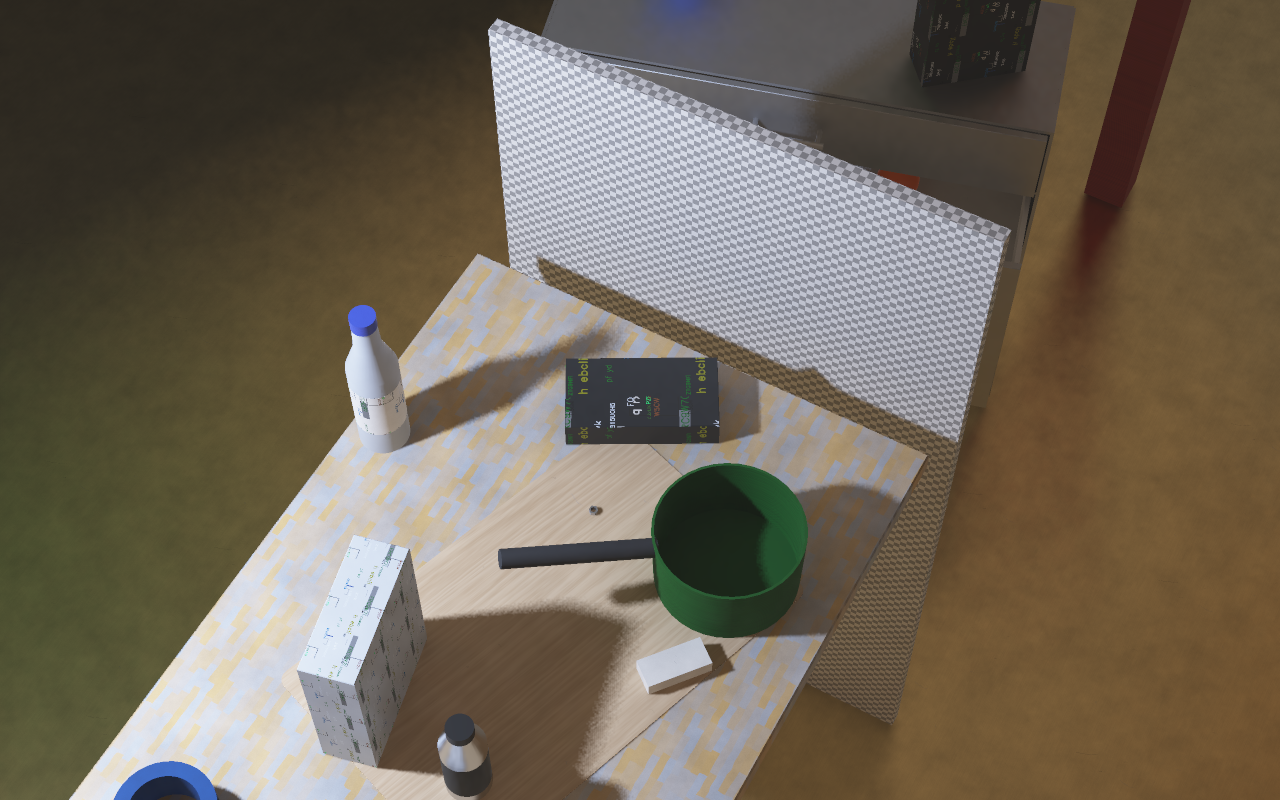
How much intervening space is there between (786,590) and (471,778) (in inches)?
15.53

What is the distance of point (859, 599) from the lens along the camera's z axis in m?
2.935

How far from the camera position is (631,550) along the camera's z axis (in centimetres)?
222.8

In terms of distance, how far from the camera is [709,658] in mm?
2244

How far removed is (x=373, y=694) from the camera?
2.108 m

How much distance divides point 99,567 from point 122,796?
1.272 meters

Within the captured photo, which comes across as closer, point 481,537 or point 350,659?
point 350,659

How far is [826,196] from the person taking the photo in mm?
2274

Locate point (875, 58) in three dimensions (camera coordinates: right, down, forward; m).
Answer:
(0.345, -0.500, 3.036)

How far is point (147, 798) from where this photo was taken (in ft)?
7.093

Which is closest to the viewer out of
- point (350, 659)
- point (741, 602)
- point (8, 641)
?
point (350, 659)

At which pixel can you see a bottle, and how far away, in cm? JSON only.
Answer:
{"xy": [375, 385], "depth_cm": 229.7}

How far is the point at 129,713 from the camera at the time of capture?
3205 mm

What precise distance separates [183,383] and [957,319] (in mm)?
1668

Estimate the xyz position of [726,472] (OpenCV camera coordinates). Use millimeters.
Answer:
(96, 80, 2301)

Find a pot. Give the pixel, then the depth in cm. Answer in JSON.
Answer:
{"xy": [709, 550], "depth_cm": 233.4}

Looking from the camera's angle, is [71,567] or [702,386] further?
[71,567]

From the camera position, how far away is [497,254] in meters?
3.694

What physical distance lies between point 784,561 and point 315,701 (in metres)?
0.557
